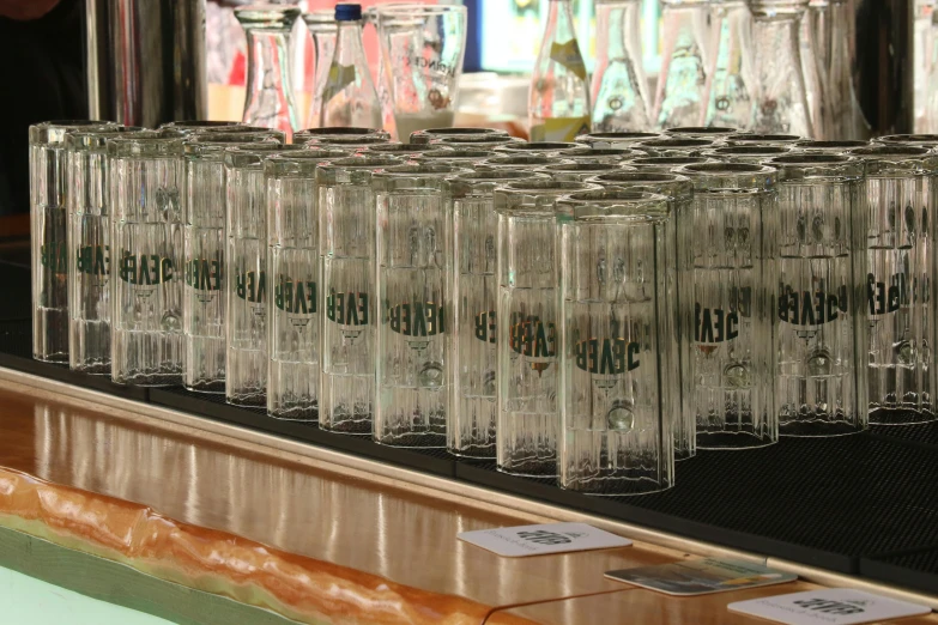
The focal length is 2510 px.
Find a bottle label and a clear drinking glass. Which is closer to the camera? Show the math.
Bottle label: pixel (560, 129), depth ~ 209.3 cm
Clear drinking glass: pixel (617, 344), depth ~ 141.5 cm
Depths: 141.5 < 209.3
Closer to the camera: clear drinking glass
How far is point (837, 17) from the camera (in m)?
1.925
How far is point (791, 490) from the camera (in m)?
1.426
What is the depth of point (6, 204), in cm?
225.6
